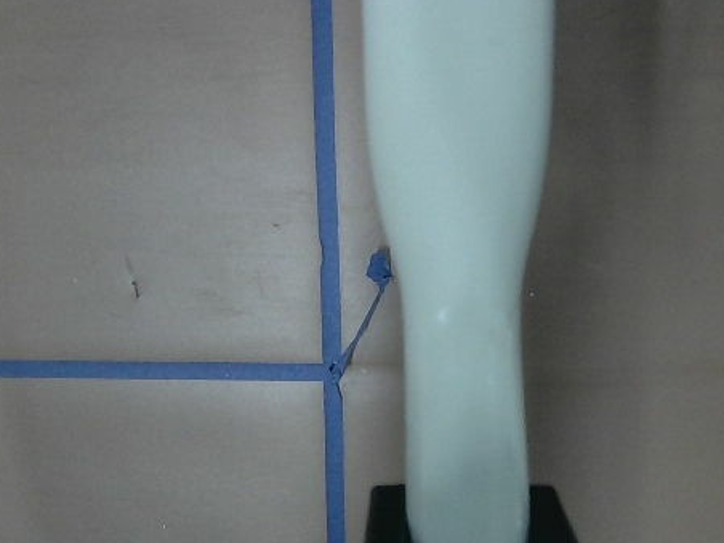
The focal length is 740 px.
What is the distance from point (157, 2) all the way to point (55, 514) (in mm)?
286

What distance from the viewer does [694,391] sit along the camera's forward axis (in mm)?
370

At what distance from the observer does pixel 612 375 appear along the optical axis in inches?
14.71

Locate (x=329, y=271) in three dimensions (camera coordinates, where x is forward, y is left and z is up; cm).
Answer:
(38.0, 1.6, 0.0)

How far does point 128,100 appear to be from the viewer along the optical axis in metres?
0.373

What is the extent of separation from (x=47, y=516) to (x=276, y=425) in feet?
0.481

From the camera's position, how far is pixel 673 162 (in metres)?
0.345

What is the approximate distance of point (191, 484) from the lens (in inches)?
16.51

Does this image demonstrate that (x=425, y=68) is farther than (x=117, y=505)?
No

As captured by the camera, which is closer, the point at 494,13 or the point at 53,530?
the point at 494,13

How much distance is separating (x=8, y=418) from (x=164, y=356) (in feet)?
0.322

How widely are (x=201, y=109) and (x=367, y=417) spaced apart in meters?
0.179

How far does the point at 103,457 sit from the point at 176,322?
0.301 feet

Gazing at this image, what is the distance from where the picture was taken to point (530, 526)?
139 mm

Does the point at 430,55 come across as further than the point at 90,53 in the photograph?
No

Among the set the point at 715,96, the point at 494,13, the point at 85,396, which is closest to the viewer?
the point at 494,13

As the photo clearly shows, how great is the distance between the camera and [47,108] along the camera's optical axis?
0.379 metres

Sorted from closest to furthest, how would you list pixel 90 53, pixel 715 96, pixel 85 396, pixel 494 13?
pixel 494 13, pixel 715 96, pixel 90 53, pixel 85 396

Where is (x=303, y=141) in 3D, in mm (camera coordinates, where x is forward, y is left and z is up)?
(366, 28, 64)

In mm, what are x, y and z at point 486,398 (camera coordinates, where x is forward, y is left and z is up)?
(142, -24, -24)

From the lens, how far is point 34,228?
395 millimetres

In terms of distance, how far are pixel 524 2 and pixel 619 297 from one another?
0.247 meters

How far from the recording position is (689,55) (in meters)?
0.333
